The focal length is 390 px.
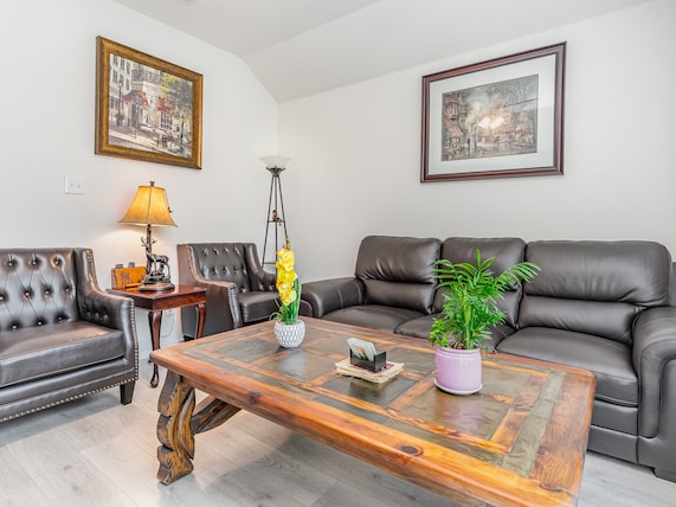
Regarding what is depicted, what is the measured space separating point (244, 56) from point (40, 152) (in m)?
2.04

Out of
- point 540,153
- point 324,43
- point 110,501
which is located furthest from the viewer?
point 324,43

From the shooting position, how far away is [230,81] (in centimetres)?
377

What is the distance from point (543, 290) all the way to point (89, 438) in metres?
2.57

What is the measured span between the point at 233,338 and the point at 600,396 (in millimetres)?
1644

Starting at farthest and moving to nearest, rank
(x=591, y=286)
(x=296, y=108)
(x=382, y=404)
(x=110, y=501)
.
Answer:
(x=296, y=108), (x=591, y=286), (x=110, y=501), (x=382, y=404)

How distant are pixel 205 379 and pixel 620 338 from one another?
2067 millimetres

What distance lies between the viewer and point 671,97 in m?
2.24

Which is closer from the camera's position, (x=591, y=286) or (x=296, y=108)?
(x=591, y=286)

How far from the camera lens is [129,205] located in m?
3.08

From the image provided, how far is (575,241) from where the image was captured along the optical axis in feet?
7.83

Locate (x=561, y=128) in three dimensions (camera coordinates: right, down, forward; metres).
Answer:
(1.52, -0.85, 2.57)

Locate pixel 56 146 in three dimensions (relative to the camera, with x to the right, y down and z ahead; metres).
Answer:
(-1.90, -0.72, 2.66)

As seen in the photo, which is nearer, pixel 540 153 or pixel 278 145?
pixel 540 153

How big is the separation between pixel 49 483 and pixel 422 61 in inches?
138

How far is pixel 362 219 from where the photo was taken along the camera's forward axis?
11.9 feet

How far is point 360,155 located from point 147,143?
1808 millimetres

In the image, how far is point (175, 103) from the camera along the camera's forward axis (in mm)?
3309

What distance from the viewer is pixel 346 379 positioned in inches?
51.5

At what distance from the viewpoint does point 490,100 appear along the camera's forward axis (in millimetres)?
2843

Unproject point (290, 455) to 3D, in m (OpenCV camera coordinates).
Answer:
(-0.21, 0.90, 1.72)

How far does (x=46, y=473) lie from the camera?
1616 mm

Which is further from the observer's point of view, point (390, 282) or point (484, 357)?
point (390, 282)
